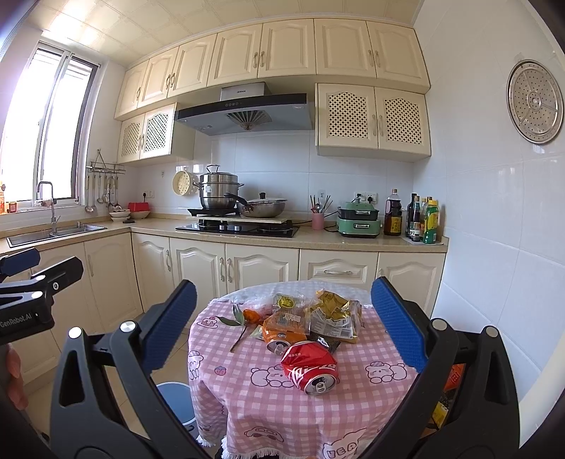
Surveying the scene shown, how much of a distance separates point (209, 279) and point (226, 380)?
38.53 inches

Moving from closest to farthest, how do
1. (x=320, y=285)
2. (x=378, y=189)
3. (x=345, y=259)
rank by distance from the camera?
(x=320, y=285)
(x=345, y=259)
(x=378, y=189)

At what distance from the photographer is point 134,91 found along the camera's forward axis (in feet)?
4.57

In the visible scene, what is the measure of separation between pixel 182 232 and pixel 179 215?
2.372ft

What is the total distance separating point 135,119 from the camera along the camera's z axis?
153.3 cm

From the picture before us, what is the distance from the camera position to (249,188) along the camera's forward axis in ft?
5.52

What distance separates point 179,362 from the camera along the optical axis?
1.02 meters

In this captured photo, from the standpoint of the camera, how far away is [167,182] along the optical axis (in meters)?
1.85

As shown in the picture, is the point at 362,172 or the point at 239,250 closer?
the point at 239,250

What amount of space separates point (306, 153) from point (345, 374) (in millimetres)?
1486

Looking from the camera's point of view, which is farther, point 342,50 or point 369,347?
point 342,50

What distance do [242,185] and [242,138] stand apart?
16.68 inches

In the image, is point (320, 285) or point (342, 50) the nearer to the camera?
point (320, 285)

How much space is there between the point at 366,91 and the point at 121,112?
2.08m

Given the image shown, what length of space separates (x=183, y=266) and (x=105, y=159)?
4.417ft

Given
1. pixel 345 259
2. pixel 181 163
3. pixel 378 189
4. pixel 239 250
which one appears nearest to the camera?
pixel 345 259

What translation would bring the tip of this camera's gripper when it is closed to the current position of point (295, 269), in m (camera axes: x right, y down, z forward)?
(0.056, 0.227, 0.965)

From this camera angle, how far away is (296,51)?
3.636 feet

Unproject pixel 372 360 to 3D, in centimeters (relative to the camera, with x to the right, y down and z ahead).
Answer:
(17.3, 27.9, 33.6)

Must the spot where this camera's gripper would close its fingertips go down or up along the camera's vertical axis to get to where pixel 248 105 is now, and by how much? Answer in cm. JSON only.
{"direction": "up", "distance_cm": 69.3}

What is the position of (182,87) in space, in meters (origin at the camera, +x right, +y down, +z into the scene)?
(-0.757, -0.980, 1.287)

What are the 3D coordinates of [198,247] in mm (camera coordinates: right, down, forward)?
(-491, 168, 1190)

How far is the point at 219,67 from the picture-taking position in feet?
3.99

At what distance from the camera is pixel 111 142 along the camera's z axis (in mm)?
1501

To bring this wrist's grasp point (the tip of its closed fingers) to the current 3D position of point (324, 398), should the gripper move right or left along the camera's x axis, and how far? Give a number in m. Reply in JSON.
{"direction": "right", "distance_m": 0.063}

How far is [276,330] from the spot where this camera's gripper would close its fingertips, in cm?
32.0

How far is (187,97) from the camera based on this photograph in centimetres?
136.5
